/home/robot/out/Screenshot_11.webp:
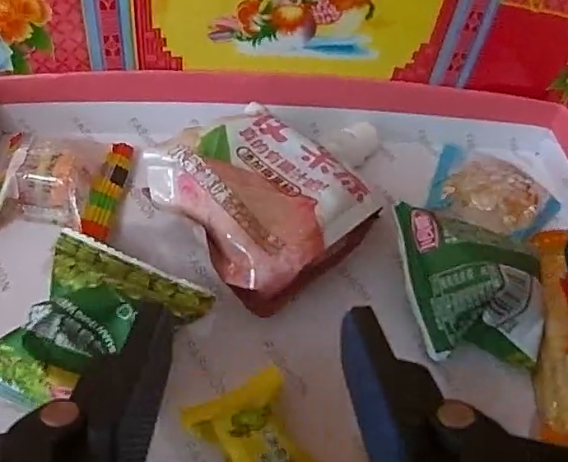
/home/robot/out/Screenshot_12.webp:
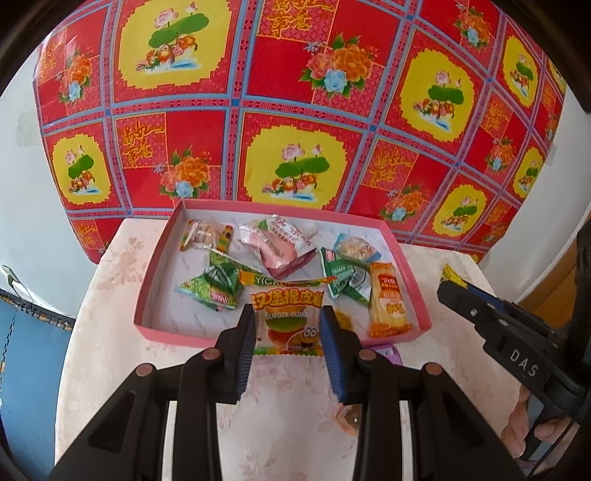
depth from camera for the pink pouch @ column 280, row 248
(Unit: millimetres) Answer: around 227 mm
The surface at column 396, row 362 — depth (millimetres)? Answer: around 174 mm
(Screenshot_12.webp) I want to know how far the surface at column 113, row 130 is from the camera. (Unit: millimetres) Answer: around 168 mm
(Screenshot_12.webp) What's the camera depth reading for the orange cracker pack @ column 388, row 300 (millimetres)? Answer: around 215 mm
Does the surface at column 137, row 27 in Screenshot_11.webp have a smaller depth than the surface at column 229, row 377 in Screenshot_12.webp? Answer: no
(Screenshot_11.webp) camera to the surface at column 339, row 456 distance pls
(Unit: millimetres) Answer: around 149 mm
